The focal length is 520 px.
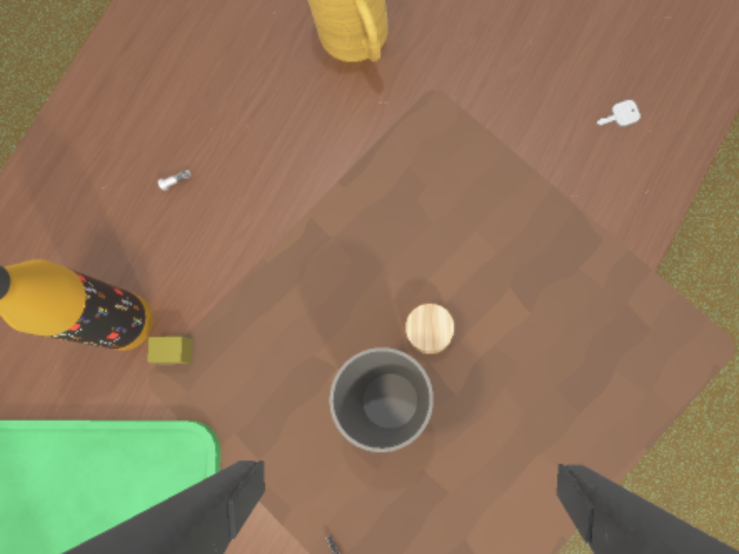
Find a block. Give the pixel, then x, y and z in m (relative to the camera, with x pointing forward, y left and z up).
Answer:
(170,349), at (0.530, 0.199, -0.076)

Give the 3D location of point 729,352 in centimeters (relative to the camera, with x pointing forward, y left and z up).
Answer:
(48.5, -36.2, -7.7)

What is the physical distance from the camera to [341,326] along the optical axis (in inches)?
21.28

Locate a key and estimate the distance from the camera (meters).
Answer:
(623, 114), 0.560 meters

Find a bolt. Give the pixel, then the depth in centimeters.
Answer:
(334, 549), 47.6 centimeters

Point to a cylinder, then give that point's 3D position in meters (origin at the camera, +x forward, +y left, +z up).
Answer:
(429, 327), at (0.504, -0.060, -0.053)

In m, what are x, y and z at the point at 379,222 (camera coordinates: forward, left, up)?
(0.564, -0.012, 0.054)

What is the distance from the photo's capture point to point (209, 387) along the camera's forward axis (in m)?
0.541

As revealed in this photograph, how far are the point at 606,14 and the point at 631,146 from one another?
0.156m

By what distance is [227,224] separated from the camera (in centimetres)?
58.5

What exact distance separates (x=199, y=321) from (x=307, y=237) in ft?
0.476

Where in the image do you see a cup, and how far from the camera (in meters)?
[381, 399], 0.512 meters

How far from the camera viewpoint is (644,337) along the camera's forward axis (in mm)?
499

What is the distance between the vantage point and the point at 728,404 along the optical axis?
1.271m

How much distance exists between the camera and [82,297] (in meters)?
0.460

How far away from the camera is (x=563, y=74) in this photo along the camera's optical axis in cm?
58.3

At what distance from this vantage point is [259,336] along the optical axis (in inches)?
21.59

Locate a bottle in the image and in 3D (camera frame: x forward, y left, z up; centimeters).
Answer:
(59,302), at (43.9, 25.0, -2.5)
